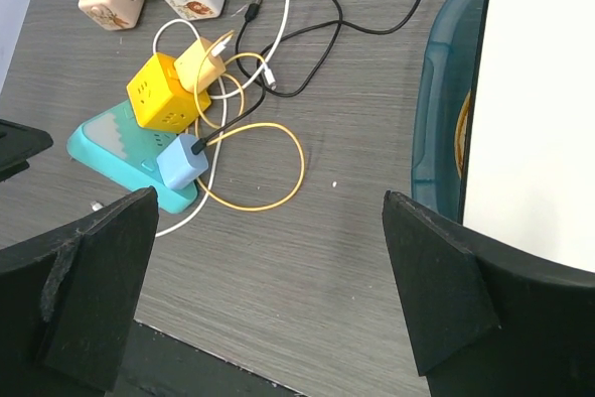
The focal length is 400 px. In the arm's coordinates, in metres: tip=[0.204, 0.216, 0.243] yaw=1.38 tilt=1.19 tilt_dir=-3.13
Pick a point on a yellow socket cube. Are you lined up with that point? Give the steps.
Yellow socket cube: at (164, 107)
Spot straight below the gripper: (385, 237)
Offset right in the picture ≈ -0.202 m
Offset up in the picture ≈ 0.130 m
Picture right, in the arm's axes = (cos(yaw), sin(yaw)) = (cos(1.38), sin(1.38)) = (0.190, 0.982)
Picture up, in the arm's axes = (-sin(yaw), cos(yaw)) = (-0.982, 0.190)
Move = offset right * picture right + offset up * picture up = -0.202 * (0.190, 0.982) + 0.130 * (-0.982, 0.190) = (-0.166, -0.174) m
New position = tip + move = (0.204, 0.216) + (-0.166, -0.174) = (0.038, 0.042) m
Length of the move = sqrt((-0.166)^2 + (-0.174)^2) = 0.240 m
Lined up (within 0.02 m)? 0.240 >= 0.02, so no
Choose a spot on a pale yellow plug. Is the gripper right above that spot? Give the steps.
Pale yellow plug: at (186, 64)
Spot straight below the gripper: (385, 237)
Offset right in the picture ≈ -0.179 m
Offset up in the picture ≈ 0.173 m
Picture right, in the arm's axes = (cos(yaw), sin(yaw)) = (cos(1.38), sin(1.38)) = (0.190, 0.982)
Picture up, in the arm's axes = (-sin(yaw), cos(yaw)) = (-0.982, 0.190)
Move = offset right * picture right + offset up * picture up = -0.179 * (0.190, 0.982) + 0.173 * (-0.982, 0.190) = (-0.204, -0.143) m
New position = tip + move = (0.204, 0.216) + (-0.204, -0.143) = (0.000, 0.073) m
Length of the move = sqrt((-0.204)^2 + (-0.143)^2) = 0.249 m
Lined up (within 0.02 m)? 0.249 >= 0.02, so no
